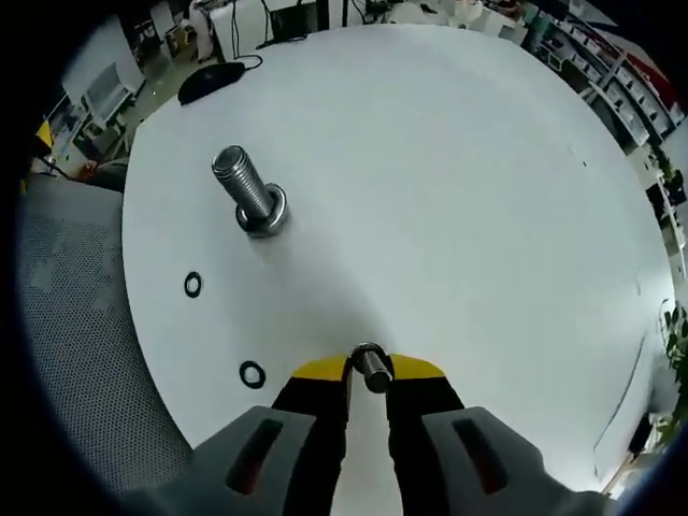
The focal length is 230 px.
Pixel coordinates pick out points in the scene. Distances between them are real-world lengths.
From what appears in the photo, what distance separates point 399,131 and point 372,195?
7.6cm

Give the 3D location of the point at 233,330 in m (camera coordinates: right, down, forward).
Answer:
(-0.082, 0.049, 0.129)

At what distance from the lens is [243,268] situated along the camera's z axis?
5.54 inches

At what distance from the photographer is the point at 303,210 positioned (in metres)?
0.154

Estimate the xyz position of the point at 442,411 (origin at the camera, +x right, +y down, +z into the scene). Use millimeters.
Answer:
(28, 51, 59)

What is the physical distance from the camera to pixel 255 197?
114mm

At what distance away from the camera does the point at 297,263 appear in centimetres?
14.3

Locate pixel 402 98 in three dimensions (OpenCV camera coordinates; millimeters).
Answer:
(47, -169, 196)

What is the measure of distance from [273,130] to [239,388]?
0.702ft

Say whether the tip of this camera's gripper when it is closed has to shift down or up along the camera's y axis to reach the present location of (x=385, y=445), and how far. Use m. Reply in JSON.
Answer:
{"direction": "down", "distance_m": 0.068}

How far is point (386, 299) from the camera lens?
0.453ft

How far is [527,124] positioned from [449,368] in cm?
31.6

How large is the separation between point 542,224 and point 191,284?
0.988 feet

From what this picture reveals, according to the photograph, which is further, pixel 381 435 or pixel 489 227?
pixel 489 227

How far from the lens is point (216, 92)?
206 mm

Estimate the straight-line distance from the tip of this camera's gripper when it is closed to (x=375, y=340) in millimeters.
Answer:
6

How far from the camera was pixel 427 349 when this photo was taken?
13.0cm

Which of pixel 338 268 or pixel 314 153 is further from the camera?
pixel 314 153

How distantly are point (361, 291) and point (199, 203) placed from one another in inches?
6.03

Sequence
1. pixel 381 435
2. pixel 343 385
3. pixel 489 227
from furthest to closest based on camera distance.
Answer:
pixel 489 227 → pixel 381 435 → pixel 343 385

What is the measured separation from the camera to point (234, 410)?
11.2cm

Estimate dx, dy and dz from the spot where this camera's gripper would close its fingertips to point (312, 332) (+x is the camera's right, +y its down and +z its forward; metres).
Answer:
(-0.039, -0.009, 0.003)

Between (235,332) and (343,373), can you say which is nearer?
(343,373)

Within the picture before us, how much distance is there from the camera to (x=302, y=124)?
0.179m

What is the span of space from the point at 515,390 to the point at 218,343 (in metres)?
0.219

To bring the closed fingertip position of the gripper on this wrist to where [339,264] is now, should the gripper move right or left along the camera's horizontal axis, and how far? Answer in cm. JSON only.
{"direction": "left", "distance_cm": 2.3}

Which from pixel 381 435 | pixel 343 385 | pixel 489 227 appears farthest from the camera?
pixel 489 227
